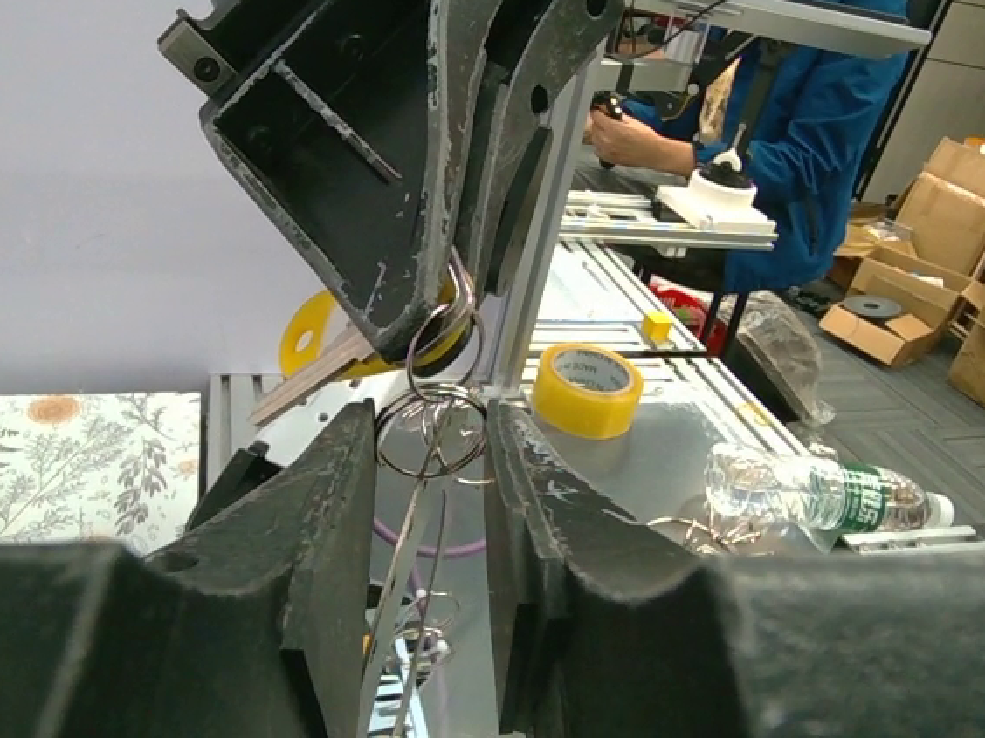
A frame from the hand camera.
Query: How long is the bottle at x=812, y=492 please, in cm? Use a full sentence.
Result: Measured end to end, the bottle at x=812, y=492 is approximately 22.4 centimetres.
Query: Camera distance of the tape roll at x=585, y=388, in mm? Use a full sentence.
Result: Seen from the camera, the tape roll at x=585, y=388 lies at a depth of 761 millimetres.
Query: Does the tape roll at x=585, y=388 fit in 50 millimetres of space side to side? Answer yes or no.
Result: no
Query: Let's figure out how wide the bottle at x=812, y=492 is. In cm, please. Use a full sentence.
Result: The bottle at x=812, y=492 is approximately 6.1 centimetres in width.
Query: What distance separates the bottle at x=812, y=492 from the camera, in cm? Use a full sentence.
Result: The camera is separated from the bottle at x=812, y=492 by 65.3 centimetres.
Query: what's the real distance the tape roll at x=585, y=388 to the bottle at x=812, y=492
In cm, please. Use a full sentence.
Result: As the crow flies, the tape roll at x=585, y=388 to the bottle at x=812, y=492 is 22.6 centimetres.
